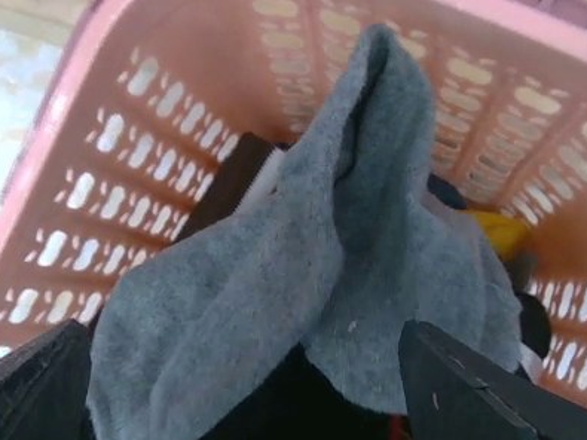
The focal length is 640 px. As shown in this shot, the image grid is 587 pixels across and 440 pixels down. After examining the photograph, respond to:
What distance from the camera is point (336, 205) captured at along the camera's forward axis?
167 mm

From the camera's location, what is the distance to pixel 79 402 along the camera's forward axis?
0.445 feet

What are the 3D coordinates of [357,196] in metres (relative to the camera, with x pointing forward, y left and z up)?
(0.169, -0.016, 0.006)

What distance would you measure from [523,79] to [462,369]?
11.1 cm

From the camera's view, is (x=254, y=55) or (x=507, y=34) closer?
(x=507, y=34)

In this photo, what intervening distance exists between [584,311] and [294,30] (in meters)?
0.143

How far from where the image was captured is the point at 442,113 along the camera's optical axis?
0.245 meters

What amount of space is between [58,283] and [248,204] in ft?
0.308

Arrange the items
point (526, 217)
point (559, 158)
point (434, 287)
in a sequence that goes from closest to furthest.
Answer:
point (434, 287) < point (559, 158) < point (526, 217)

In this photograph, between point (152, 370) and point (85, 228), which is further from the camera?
point (85, 228)

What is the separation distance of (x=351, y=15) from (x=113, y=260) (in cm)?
13.4

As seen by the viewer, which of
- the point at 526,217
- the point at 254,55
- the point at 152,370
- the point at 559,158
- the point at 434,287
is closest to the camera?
the point at 434,287

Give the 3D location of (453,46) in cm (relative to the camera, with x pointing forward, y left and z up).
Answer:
(19.3, -4.7, 5.1)

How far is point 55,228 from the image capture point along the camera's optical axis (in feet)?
0.696

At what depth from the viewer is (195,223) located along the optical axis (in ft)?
0.985

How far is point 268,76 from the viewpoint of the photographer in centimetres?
26.7

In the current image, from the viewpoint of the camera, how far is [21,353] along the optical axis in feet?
0.382

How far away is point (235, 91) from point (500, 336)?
0.494 ft

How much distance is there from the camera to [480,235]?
0.623 feet

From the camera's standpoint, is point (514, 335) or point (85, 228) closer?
point (514, 335)

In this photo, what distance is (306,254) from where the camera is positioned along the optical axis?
6.44 inches

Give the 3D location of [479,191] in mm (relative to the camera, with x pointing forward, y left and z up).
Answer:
(299, -85, 13)

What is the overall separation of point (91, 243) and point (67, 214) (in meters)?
0.024
